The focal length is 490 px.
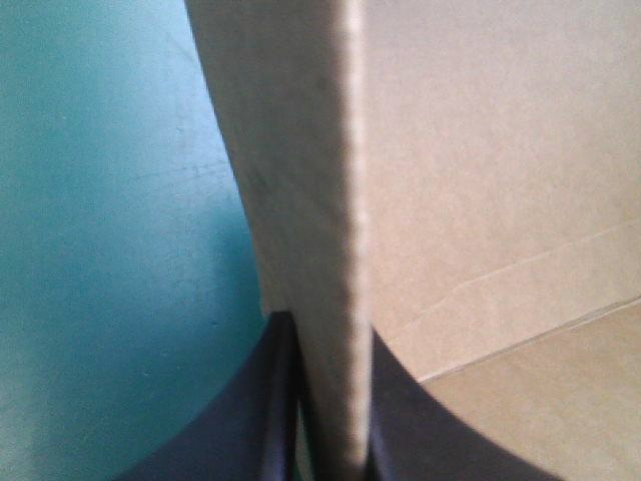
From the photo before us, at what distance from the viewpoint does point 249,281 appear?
0.986 feet

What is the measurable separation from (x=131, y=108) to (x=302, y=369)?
0.250 m

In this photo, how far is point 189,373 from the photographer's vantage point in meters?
0.283

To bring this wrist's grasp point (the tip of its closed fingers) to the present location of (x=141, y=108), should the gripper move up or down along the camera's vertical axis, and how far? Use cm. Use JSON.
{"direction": "up", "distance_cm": 9.8}

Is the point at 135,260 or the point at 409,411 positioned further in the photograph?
the point at 135,260

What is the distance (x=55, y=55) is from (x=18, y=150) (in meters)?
0.062

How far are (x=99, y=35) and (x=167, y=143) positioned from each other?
78 mm

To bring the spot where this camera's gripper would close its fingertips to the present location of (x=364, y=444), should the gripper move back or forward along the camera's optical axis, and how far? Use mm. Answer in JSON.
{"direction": "back", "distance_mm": 50}

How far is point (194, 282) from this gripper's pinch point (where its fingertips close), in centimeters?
18.9

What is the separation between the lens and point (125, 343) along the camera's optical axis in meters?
0.279

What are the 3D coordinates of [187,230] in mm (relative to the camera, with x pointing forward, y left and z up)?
(298, 77, -9)

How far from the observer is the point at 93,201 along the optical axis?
0.288 m

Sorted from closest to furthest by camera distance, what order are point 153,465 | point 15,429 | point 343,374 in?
point 153,465, point 343,374, point 15,429

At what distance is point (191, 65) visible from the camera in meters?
0.321

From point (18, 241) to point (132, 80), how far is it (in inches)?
4.51

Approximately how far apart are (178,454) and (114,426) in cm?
23.8

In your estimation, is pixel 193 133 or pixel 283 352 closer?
pixel 283 352

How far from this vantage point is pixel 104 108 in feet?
0.983

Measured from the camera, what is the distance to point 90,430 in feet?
0.871

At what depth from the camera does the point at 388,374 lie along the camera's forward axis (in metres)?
0.086

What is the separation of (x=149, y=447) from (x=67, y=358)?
0.065 m

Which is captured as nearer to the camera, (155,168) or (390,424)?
(390,424)

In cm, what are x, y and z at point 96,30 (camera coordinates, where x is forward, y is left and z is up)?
(30.7, 13.5, 11.4)

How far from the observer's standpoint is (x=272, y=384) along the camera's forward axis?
0.083 metres

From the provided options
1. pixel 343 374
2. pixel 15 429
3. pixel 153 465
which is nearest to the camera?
pixel 153 465

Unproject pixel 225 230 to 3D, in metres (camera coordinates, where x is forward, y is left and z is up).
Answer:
(0.304, 0.056, -0.009)

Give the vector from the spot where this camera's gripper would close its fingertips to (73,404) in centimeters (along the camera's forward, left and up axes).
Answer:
(14.6, 13.1, -6.9)
